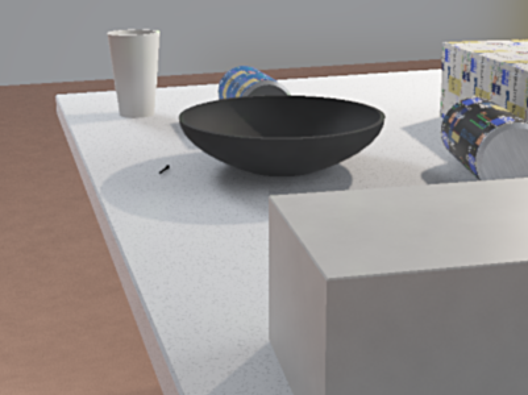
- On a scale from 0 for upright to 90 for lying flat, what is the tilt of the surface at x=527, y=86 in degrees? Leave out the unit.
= 0
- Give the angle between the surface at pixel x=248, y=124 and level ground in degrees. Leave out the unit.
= 40
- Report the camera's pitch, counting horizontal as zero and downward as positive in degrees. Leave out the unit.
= 18
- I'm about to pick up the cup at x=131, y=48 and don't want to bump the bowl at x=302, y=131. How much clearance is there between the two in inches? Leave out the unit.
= 7.0
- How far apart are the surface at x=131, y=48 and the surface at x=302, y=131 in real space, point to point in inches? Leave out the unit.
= 10.4
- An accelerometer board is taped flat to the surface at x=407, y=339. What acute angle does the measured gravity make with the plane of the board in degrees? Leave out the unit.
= 0
